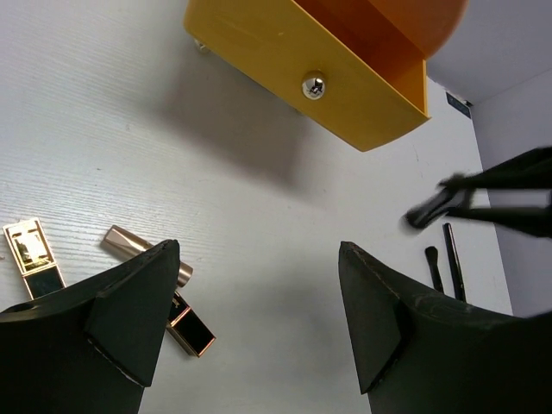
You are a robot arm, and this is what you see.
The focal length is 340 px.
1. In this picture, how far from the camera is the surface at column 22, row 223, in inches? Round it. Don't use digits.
ten inches
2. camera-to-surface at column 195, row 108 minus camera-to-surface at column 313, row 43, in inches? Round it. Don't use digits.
five inches
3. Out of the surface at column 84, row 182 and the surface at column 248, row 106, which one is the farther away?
the surface at column 248, row 106
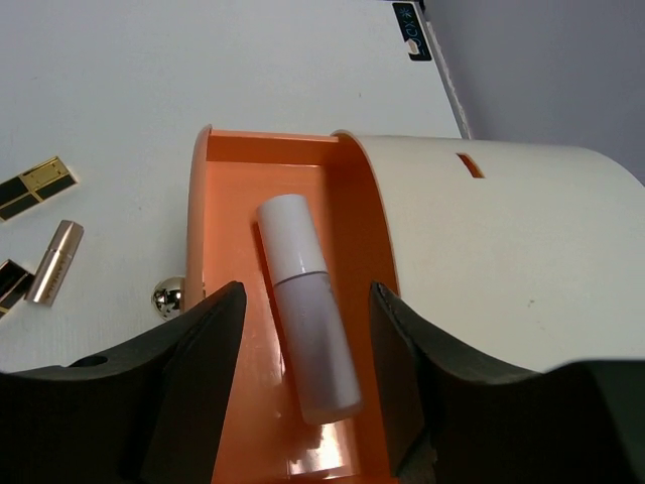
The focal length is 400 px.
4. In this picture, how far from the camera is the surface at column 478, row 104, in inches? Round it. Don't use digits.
twenty-one inches
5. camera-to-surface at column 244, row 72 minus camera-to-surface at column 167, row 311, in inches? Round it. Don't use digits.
twelve inches
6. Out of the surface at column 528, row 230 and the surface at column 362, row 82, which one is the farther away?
the surface at column 362, row 82
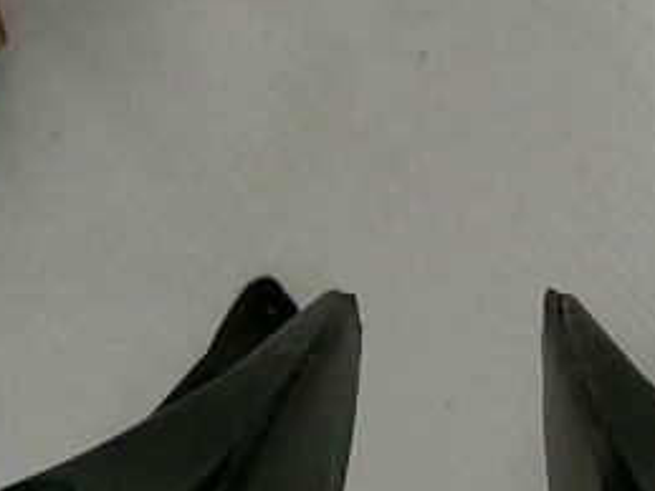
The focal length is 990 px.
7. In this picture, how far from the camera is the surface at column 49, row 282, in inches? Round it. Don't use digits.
eighteen inches
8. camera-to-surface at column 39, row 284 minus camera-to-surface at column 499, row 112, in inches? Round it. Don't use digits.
five inches
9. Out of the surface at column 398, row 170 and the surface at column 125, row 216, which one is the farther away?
the surface at column 125, row 216
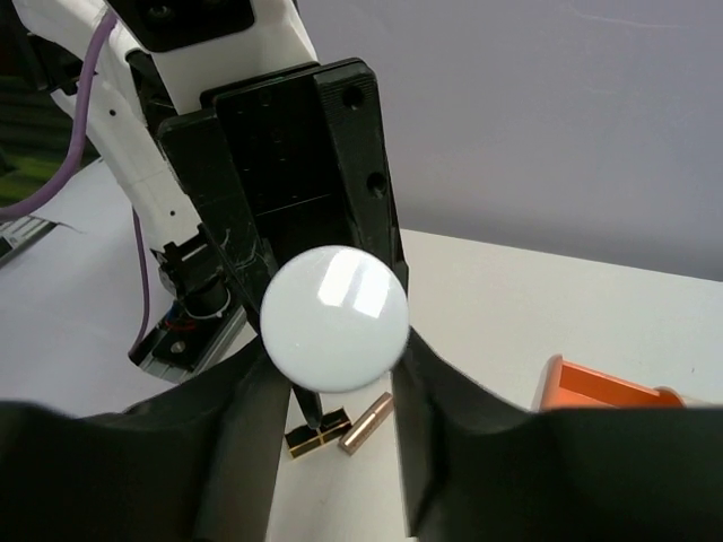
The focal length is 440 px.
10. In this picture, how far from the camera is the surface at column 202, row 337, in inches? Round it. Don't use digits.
twenty-four inches
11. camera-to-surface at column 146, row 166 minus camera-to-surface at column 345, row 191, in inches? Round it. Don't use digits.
twelve inches
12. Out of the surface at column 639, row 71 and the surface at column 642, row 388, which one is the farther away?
the surface at column 639, row 71
